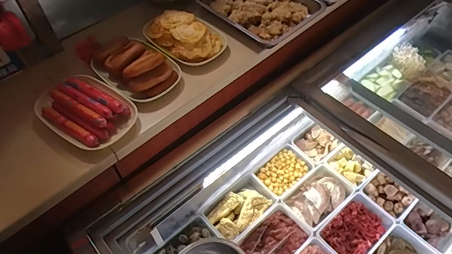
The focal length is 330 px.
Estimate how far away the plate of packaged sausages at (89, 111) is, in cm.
68.5
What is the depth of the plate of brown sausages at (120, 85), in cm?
74.2
